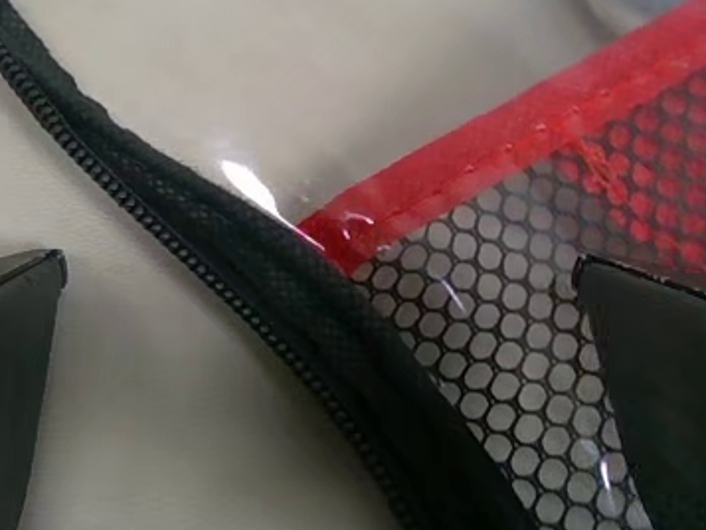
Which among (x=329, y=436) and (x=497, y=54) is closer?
(x=329, y=436)

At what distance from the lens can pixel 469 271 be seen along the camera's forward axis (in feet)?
0.333

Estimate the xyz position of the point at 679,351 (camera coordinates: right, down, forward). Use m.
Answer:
(0.032, 0.008, 0.081)

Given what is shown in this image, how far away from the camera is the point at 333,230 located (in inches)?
3.97

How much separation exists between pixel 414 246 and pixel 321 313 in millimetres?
18

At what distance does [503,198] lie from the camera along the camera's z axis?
0.346ft

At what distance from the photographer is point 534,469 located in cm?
9.9

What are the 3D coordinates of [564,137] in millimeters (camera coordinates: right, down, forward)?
(29, -18, 112)

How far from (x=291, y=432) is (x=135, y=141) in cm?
4.4

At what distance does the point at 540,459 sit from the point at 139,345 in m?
0.052

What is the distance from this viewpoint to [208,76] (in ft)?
0.369

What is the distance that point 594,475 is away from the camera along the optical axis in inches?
3.95

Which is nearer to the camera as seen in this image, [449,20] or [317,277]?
[317,277]

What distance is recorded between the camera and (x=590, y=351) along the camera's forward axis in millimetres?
102

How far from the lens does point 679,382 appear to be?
81mm

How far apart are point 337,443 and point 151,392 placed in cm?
2.5

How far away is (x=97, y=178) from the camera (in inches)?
4.02

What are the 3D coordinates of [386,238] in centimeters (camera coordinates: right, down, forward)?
(0.4, -0.4, 10.4)

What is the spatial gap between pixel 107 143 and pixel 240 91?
2.3 centimetres

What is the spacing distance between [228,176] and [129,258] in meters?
0.018
